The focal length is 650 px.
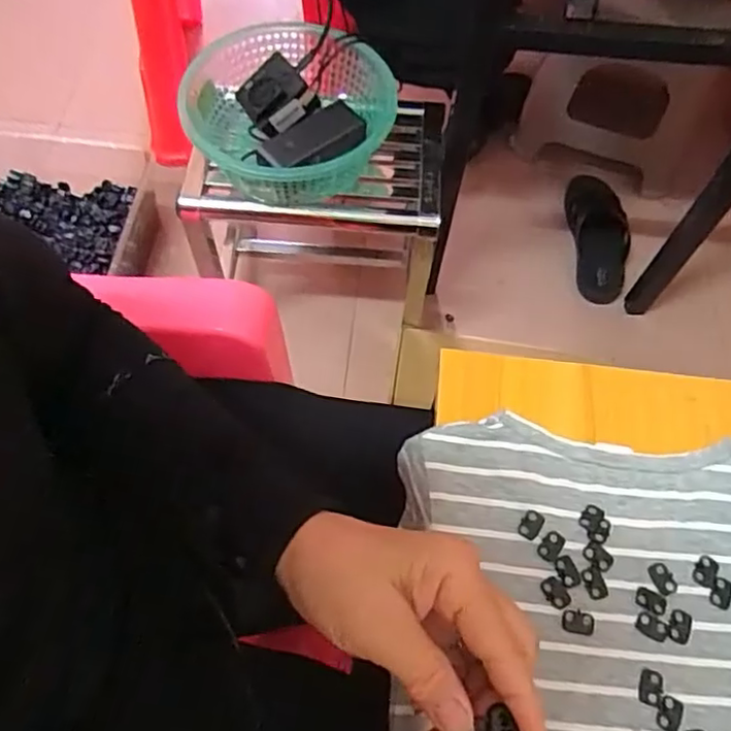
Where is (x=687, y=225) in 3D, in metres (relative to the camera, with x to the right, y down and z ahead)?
(0.458, -0.200, 0.918)

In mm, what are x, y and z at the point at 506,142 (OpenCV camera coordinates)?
(265, -418, 1204)

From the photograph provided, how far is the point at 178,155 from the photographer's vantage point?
118.5 cm

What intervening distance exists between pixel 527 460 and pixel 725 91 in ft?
2.827

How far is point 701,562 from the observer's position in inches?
16.11

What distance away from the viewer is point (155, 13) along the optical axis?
974mm

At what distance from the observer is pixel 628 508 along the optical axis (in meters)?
0.422

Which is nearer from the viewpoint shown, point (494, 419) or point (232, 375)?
point (494, 419)

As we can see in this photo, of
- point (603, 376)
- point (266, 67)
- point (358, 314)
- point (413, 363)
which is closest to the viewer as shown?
point (603, 376)

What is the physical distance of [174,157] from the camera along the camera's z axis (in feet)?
3.899

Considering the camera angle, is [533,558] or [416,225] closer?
[533,558]

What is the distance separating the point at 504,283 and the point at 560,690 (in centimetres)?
82.8

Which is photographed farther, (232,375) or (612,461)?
(232,375)

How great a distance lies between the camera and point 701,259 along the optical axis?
3.741 feet

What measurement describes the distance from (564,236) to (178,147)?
71.1cm

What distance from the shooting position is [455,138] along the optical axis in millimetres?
1218

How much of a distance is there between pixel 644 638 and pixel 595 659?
0.110 ft

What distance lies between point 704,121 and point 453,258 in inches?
18.03

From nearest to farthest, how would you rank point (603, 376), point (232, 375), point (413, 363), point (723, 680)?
point (723, 680) < point (603, 376) < point (232, 375) < point (413, 363)

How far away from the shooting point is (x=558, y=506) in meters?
0.420

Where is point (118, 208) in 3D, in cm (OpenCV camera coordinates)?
(-41.0, -26.0, 107.1)

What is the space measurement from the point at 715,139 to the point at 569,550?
923 millimetres

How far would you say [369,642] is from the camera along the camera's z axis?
0.283 m
